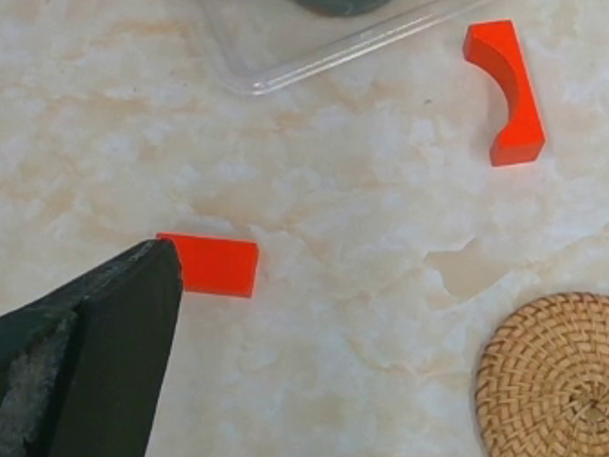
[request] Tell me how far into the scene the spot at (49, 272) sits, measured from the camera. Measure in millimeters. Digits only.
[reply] 407
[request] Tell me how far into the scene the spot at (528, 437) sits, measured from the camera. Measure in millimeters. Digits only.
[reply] 360
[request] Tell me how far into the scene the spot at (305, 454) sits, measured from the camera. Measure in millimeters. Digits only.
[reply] 371
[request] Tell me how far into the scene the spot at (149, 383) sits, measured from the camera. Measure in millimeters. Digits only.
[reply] 139
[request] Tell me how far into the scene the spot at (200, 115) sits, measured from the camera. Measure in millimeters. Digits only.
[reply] 431
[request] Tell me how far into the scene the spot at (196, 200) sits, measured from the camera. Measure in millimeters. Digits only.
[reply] 415
